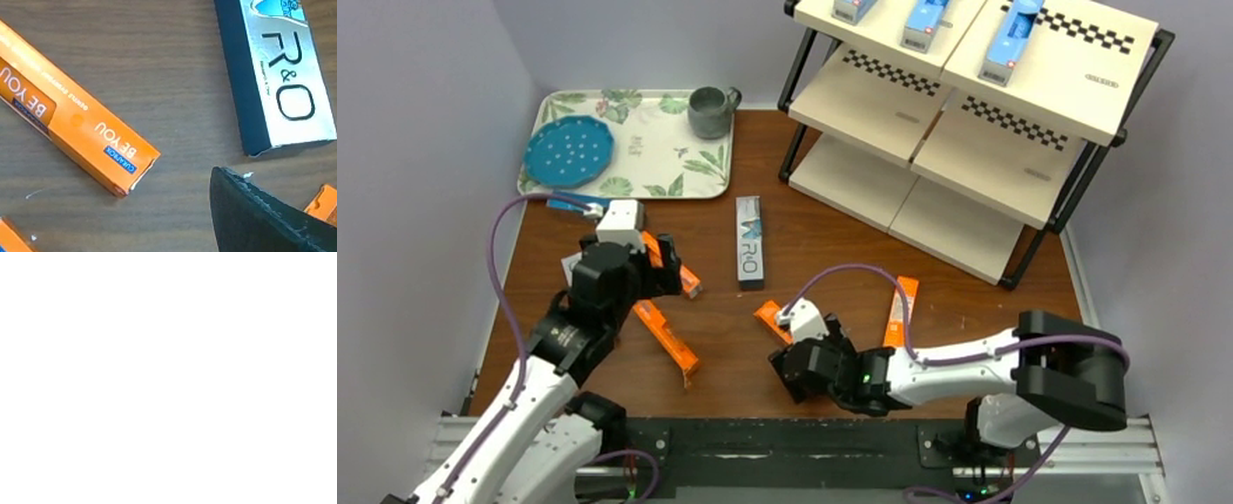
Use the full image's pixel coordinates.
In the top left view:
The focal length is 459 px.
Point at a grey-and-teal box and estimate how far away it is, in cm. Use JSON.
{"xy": [268, 40], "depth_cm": 30.3}
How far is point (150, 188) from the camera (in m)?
0.308
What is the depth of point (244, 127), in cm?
31.8
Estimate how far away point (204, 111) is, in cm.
32.6
